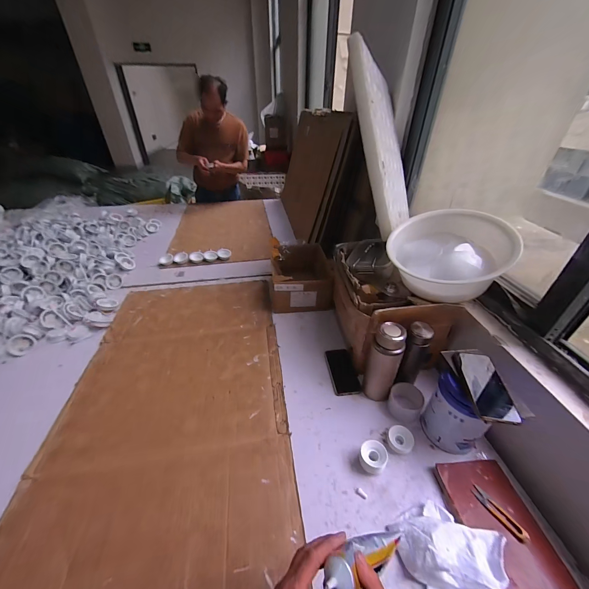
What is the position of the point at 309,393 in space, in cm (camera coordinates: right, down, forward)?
(4.4, 28.5, 76.6)

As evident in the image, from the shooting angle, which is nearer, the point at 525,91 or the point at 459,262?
the point at 459,262

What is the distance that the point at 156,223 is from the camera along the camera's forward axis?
173.5cm

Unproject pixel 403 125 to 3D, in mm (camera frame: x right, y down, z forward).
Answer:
(407, -632, 999)

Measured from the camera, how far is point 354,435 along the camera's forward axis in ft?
2.208

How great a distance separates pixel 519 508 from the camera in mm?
522

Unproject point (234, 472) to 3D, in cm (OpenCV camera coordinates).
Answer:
(-13.6, 40.3, 60.2)

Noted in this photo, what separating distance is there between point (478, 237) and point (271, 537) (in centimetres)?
83.8

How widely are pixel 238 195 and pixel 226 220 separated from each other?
453 millimetres

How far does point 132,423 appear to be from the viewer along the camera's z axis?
2.215 ft

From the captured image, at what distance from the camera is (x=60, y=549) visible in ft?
1.616

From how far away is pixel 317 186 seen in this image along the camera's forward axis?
60.53 inches

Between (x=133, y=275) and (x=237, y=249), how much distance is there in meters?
0.525

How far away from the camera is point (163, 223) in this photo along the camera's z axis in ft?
5.739

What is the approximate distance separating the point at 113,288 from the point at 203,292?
1.275ft

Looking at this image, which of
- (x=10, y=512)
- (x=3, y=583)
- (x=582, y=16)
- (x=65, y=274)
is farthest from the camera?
(x=65, y=274)

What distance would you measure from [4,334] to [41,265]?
41.1 centimetres

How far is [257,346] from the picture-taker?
91.2 centimetres

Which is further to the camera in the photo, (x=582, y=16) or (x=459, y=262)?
(x=582, y=16)

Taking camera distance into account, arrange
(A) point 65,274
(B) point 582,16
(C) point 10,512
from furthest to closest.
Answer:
(A) point 65,274, (B) point 582,16, (C) point 10,512

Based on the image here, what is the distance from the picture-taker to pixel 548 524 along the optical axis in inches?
20.39

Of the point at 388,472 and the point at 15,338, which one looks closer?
the point at 388,472

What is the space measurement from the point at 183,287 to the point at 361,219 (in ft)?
2.749
